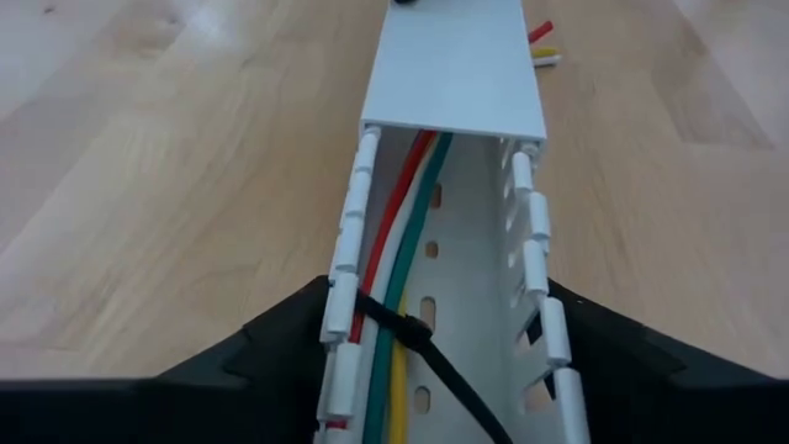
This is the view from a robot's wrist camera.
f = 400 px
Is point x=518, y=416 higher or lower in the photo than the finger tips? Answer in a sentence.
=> Point x=518, y=416 is lower in the photo.
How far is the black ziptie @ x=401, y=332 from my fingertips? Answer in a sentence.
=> The fingertips are 1.5 centimeters from the black ziptie @ x=401, y=332.
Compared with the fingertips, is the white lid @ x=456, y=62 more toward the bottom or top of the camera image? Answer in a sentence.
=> The white lid @ x=456, y=62 is nearer the top of the camera image than the fingertips.
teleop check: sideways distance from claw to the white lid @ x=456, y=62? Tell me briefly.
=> Maybe 0.8 centimeters right.
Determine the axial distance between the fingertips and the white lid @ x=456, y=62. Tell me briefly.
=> Around 3.8 centimeters to go.
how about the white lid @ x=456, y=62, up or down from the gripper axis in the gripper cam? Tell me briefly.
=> Up, toward the white lid @ x=456, y=62.
